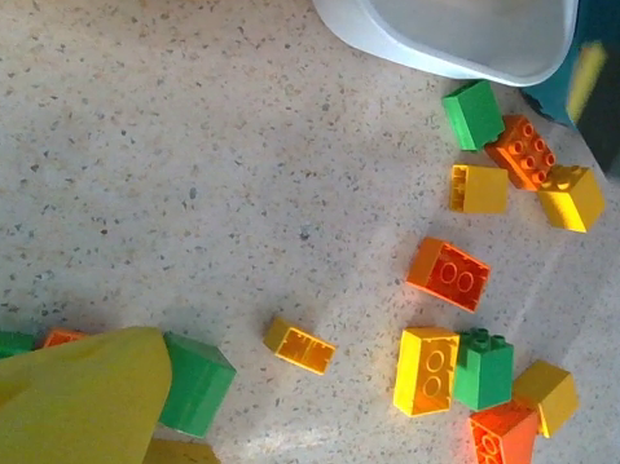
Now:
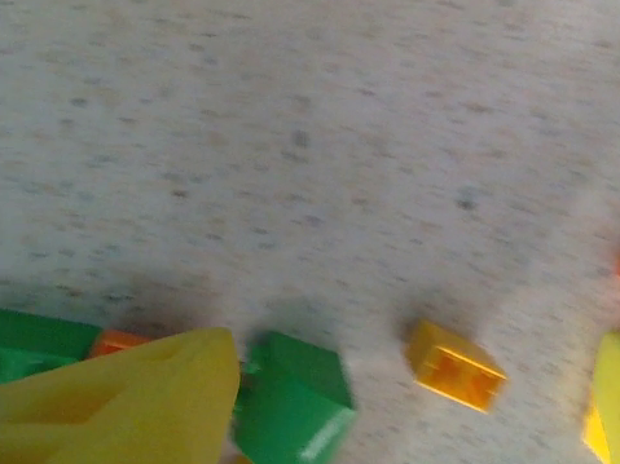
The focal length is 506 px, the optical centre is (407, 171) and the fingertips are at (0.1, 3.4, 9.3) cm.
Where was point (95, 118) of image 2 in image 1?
[45, 178]
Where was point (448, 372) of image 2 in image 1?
[296, 347]
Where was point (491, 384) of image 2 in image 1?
[325, 354]
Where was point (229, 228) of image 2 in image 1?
[139, 256]
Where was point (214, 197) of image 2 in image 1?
[129, 233]
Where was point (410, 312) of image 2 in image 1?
[268, 313]
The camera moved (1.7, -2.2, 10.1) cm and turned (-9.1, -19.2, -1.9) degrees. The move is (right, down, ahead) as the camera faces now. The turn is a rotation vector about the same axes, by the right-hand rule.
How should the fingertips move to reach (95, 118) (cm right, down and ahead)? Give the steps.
Match in image 1: (45, 178)
Lens distortion: small
With the camera's turn undone = (45, 178) rotated by (9.1, 19.2, 1.9) degrees = (257, 94)
Disparity in x = 257 - 95 = 162 px
Pixels from centre = 257 - 407 = -150 px
Depth = (focal length × move right - pixels from centre × move ahead) / disparity = (506 × 1.7 - (-150) × 10.1) / 162 = (860.2 - (-1515)) / 162 = 2375.2 / 162 = 14.7 cm
Right of the camera = (x - centre x) × depth / focal length = (95 - 407) × 14.7 / 506 = -9.1 cm
Down from the camera = (y - centre y) × depth / focal length = (118 - 171) × 14.7 / 506 = -1.5 cm
Offset = (right, down, depth) - fingertips = (-9.1, -1.5, 14.7) - (0.1, 3.4, 9.3) = (-9.2, -4.9, 5.4) cm
Would the fingertips close on that exact spot? no
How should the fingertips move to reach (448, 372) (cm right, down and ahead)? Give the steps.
Match in image 1: (296, 347)
Lens distortion: small
With the camera's turn undone = (296, 347) rotated by (9.1, 19.2, 1.9) degrees = (465, 257)
Disparity in y = 257 - 372 = -115 px
Pixels from centre = 257 - 171 = 86 px
Depth = (focal length × move down - pixels from centre × move ahead) / disparity = (506 × (-2.2) - 86 × 10.1) / (-115) = (-1113.2 - 868.6) / (-115) = -1981.8 / (-115) = 17.2 cm
Right of the camera = (x - centre x) × depth / focal length = (448 - 407) × 17.2 / 506 = 1.4 cm
Down from the camera = (y - centre y) × depth / focal length = (372 - 171) × 17.2 / 506 = 6.8 cm
Offset = (right, down, depth) - fingertips = (1.4, 6.8, 17.2) - (0.1, 3.4, 9.3) = (1.3, 3.4, 7.9) cm
Would the fingertips close on that exact spot? no
